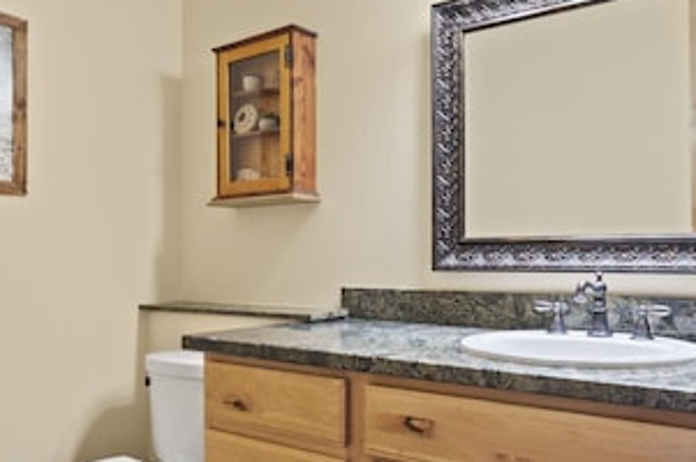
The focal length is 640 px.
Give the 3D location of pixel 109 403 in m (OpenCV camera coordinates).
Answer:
(-0.86, 0.65, 2.58)

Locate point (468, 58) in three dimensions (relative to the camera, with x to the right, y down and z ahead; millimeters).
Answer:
(358, -498, 1829)

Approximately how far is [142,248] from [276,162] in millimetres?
740

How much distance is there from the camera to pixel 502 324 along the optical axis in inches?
66.9

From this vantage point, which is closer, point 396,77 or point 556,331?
point 556,331

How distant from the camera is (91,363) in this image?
2.52 m

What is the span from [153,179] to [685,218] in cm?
204

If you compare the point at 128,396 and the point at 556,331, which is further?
the point at 128,396

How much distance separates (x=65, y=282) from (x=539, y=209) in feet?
5.59

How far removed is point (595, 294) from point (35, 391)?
75.3 inches

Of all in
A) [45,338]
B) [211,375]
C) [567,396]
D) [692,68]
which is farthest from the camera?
[45,338]

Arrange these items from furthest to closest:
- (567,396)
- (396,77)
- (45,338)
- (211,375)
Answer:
1. (45,338)
2. (396,77)
3. (211,375)
4. (567,396)

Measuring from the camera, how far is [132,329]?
265cm

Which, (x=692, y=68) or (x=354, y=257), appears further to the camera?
(x=354, y=257)

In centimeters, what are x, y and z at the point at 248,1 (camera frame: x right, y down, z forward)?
(-35, -87, 254)

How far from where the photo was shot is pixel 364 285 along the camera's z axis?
209 centimetres

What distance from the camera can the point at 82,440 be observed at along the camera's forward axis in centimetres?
249

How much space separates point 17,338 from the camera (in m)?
2.34

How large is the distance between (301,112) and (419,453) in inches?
51.4

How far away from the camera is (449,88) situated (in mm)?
1856

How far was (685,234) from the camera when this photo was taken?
4.56ft

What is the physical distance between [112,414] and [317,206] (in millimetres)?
1142

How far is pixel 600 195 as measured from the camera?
5.07 ft
